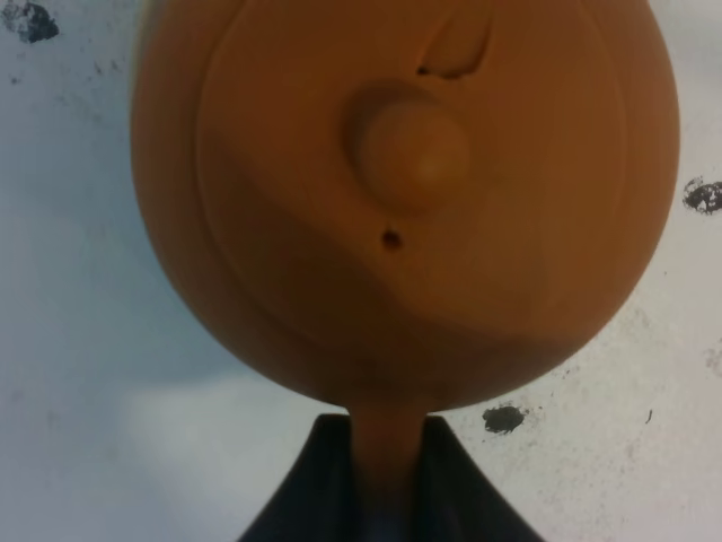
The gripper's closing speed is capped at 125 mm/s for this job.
Say the depth of the point at column 549, row 93. Round it.
Answer: Roughly 4 inches
Give the depth of the teapot at column 405, row 191 relative to the camera. Round it.
Answer: Roughly 4 inches
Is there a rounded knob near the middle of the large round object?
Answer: Yes, there is a knob
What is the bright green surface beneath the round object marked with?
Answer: It's whitish, not green, with dark spots
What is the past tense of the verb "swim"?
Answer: Swam
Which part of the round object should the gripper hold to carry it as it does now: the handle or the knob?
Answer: Handle
How do the point at column 140, row 337 and the point at column 503, row 303 compare, which is closer to the camera?
Answer: The point at column 503, row 303
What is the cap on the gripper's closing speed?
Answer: 125 mm/s
Which one's nearer, the point at column 487, row 29 or the point at column 208, row 495?
Answer: The point at column 487, row 29
